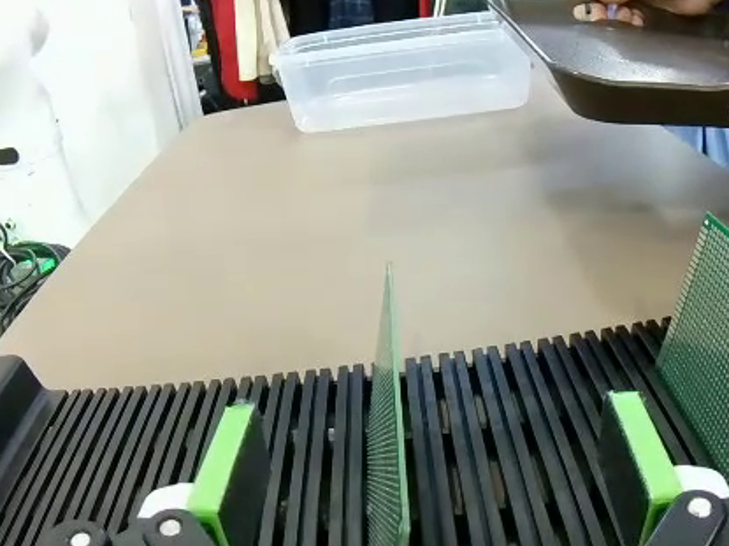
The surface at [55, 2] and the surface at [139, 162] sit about 0.59 meters from each other.
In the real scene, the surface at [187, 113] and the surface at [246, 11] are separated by 0.48 meters, point to point.
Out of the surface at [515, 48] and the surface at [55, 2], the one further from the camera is the surface at [55, 2].
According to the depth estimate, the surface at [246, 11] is 1.88 meters from the camera.
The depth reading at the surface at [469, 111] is 0.74 meters.
